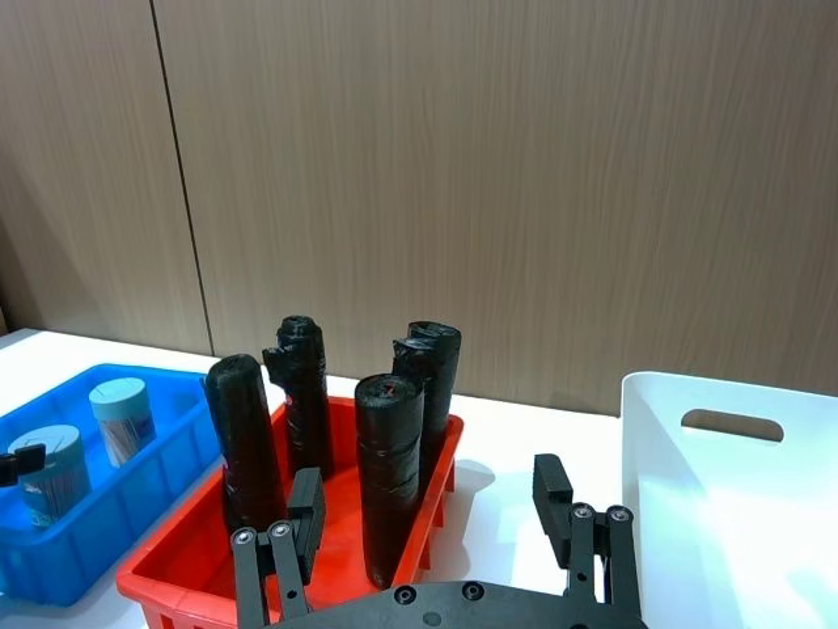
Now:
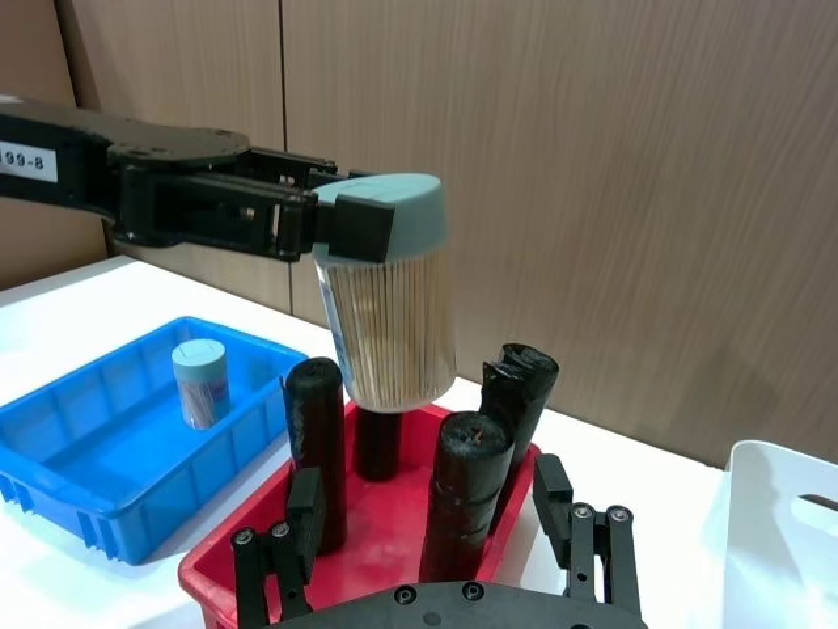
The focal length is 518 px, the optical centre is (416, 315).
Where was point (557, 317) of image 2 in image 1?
[463, 307]
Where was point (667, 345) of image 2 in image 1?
[561, 313]
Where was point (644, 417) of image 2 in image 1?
[557, 385]
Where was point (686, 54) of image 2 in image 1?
[524, 59]
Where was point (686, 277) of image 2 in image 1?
[564, 249]
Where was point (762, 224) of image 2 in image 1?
[614, 192]
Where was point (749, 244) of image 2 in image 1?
[608, 211]
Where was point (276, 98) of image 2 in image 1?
[170, 145]
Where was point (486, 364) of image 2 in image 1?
[395, 342]
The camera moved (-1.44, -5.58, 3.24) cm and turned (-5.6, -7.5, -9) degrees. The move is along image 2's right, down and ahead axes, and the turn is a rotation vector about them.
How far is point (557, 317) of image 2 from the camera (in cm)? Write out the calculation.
In image 1: (463, 307)
Lens distortion: small
With the camera's turn undone = (463, 307) rotated by (5.6, 7.5, 9) degrees = (538, 269)
Disparity in y = 269 - 317 = -48 px
Pixels from centre = 269 - 315 = -46 px
Depth = (focal length * move down - pixels from centre * move ahead) / disparity = (518 * (-5.58) - (-46) * 3.24) / (-48) = (-2890.44 - (-149.04)) / (-48) = -2741.4 / (-48) = 57.1 cm
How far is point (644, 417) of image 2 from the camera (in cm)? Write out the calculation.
In image 1: (557, 385)
Lens distortion: small
With the camera's turn undone = (557, 385) rotated by (5.6, 7.5, 9) degrees = (621, 363)
Disparity in y = 363 - 417 = -54 px
Pixels from centre = 363 - 315 = 48 px
Depth = (focal length * move down - pixels from centre * move ahead) / disparity = (518 * (-5.58) - 48 * 3.24) / (-54) = (-2890.44 - 155.52) / (-54) = -3045.96 / (-54) = 56.4 cm
